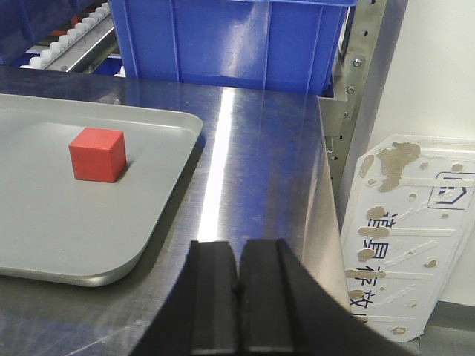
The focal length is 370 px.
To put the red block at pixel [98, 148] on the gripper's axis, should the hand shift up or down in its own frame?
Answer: Move the gripper down.
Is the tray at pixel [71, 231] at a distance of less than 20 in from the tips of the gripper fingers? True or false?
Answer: True.
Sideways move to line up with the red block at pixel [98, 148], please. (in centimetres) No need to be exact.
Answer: Looks like 12 cm to the left.
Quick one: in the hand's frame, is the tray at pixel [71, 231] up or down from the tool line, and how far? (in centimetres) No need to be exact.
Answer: You'd move 8 cm down.
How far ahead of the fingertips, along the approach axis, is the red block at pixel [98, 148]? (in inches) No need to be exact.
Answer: That'd be 8 in.
